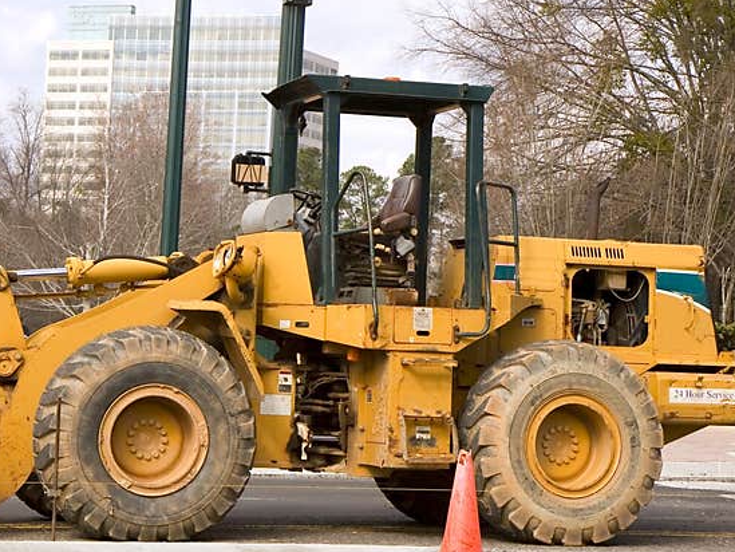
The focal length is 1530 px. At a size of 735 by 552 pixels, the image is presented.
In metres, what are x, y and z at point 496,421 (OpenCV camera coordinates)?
(0.87, 0.98, 10.36)

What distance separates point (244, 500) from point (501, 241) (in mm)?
4151

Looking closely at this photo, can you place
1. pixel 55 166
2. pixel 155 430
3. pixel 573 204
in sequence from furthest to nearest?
pixel 55 166
pixel 573 204
pixel 155 430

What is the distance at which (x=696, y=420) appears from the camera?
445 inches

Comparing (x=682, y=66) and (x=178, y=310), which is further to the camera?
(x=682, y=66)

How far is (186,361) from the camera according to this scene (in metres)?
9.92

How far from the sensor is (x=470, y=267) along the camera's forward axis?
10.9 m

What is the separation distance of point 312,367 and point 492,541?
174 cm

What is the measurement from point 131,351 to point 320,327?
139 centimetres

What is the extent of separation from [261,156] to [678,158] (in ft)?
67.1

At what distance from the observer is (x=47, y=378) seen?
1019 centimetres

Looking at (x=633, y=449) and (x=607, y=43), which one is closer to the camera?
(x=633, y=449)

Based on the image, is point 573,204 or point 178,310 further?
point 573,204

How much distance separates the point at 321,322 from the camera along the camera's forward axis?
414 inches

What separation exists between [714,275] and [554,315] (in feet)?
82.3

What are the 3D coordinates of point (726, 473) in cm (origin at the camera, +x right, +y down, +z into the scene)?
(446, 246, 1923)

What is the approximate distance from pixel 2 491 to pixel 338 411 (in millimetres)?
2399

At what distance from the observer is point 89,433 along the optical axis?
963 cm

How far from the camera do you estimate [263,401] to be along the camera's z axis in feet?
34.5

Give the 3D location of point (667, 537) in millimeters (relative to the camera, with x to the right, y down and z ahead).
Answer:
(2248, 1965, 11550)

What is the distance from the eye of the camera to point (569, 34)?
33.7m

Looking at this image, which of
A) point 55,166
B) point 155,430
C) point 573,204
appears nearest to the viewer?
point 155,430

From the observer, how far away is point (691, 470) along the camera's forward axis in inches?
757
